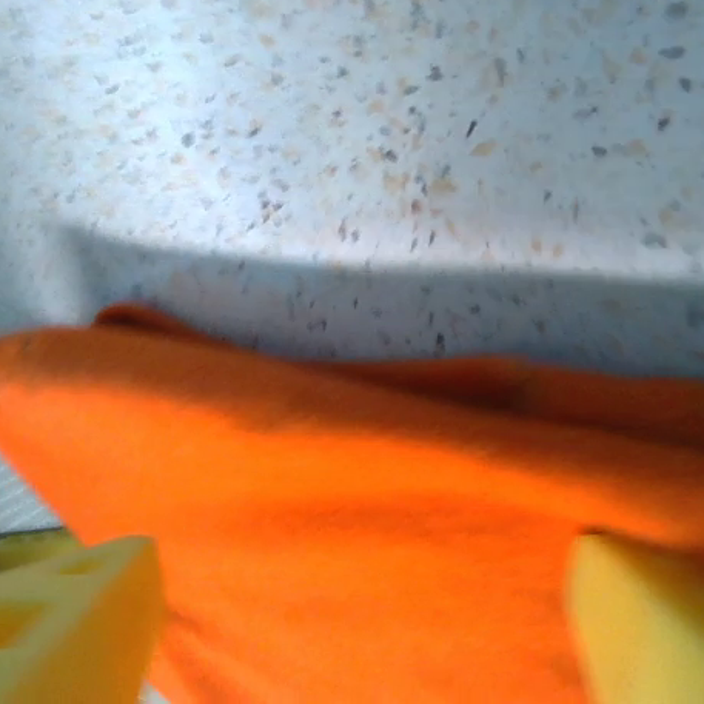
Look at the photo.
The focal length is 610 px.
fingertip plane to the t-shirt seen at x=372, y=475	0.8 in
